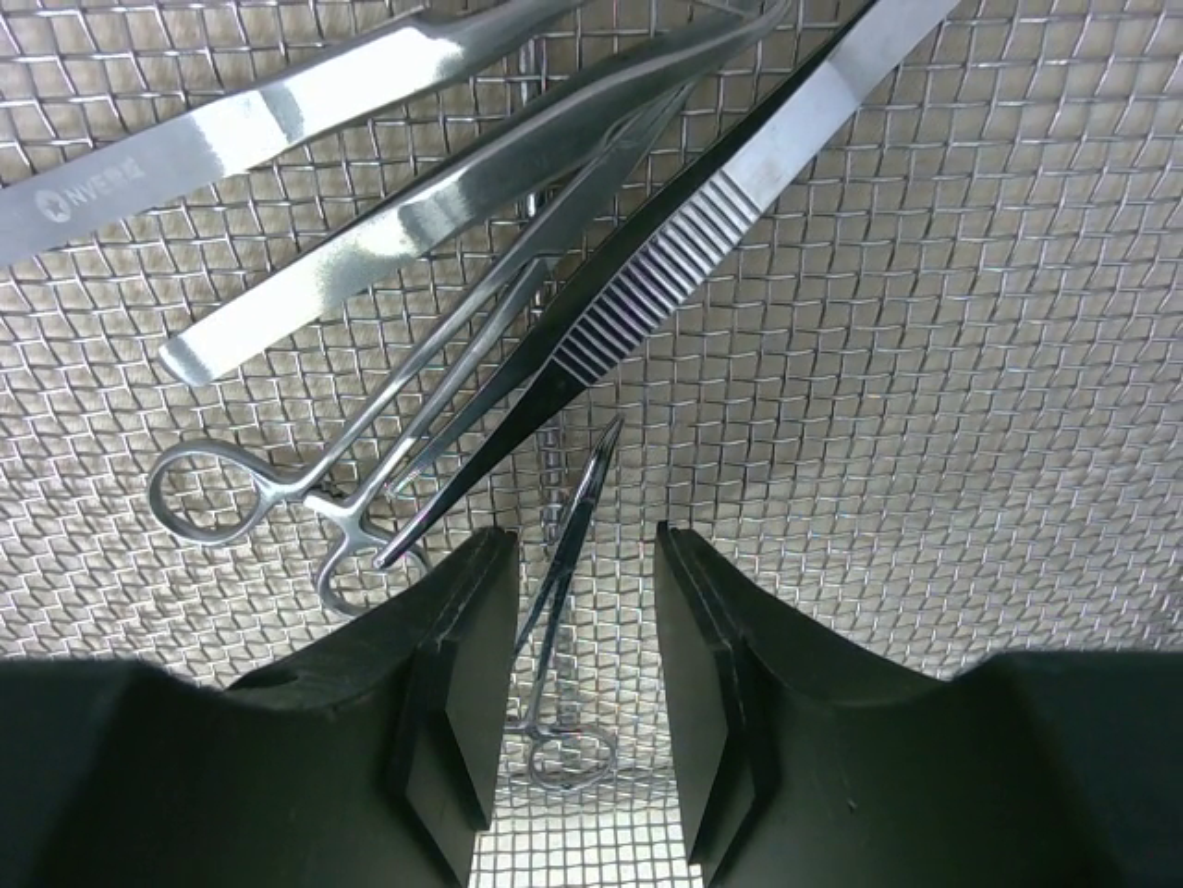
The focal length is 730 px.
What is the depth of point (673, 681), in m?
0.126
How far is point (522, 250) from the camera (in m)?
0.113
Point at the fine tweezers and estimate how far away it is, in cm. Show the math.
Position in the image: (658, 258)
Edge pixels: (615, 233), (683, 301)
Apparent size = sqrt((683 - 615)^2 + (301 - 233)^2) = 96 px
Real size: about 1.6 cm
Depth = focal length * real size / apparent size = 730 * 1.6 / 96 = 12.2 cm
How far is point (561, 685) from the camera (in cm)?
18.1
